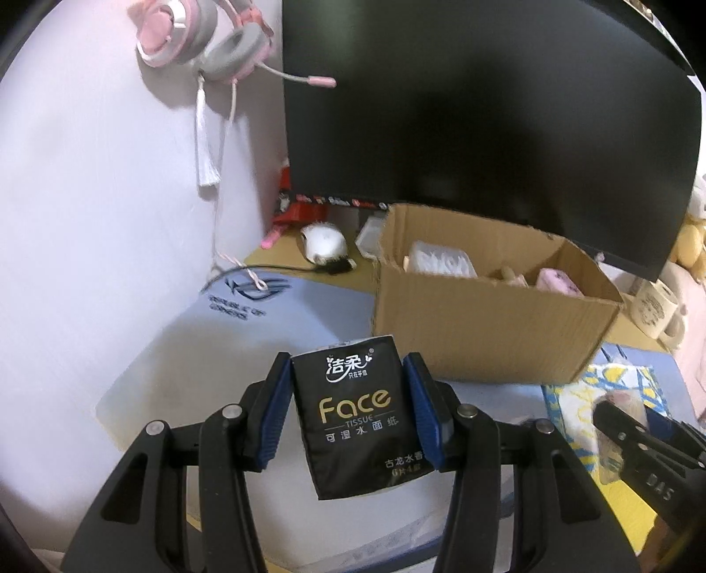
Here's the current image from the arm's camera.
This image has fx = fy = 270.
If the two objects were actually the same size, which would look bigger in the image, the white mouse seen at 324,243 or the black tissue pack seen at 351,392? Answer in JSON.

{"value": "the black tissue pack"}

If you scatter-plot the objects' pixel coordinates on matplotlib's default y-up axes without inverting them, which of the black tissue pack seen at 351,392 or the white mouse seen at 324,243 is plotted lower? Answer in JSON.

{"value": "the white mouse"}

